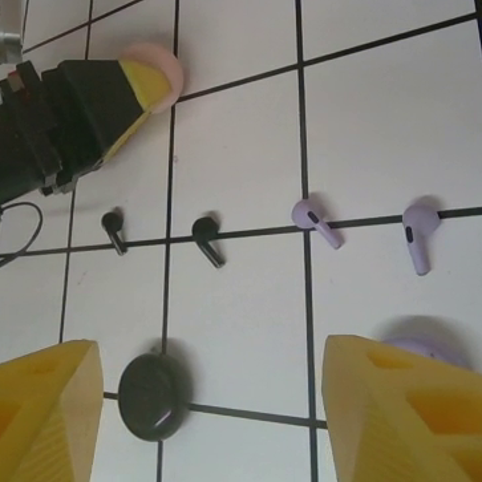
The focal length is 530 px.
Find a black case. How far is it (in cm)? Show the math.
Pixel: (152, 396)
Edges: (136, 358), (165, 437)
Apparent span = √((165 - 136)² + (437 - 358)²) = 84 px
Physical span ≈ 4.8 cm
Depth = focal length × physical span / apparent span = 530 × 4.8 / 84 = 30.3 cm
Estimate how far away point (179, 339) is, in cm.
32.4
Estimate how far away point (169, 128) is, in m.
0.373
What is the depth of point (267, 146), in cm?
32.0
